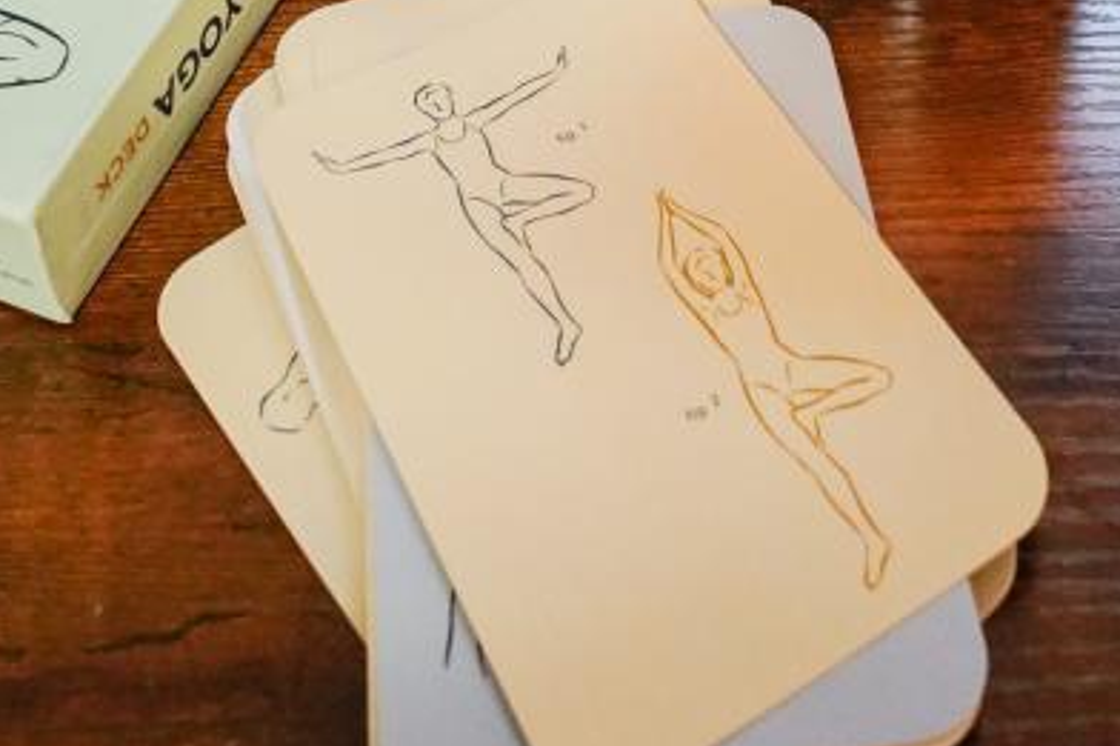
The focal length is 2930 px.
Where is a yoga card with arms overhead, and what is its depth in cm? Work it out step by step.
Pixel: (641, 370)
Edges: (430, 44), (830, 667)
Apparent size = √((830 - 430)² + (667 - 44)²) = 740 px
Physical size ≈ 11.9 cm
Depth = focal length × physical size / apparent size = 2930 × 11.9 / 740 = 47.1 cm
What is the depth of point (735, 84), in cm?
50.8
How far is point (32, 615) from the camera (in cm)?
45.1
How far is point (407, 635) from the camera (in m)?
0.439
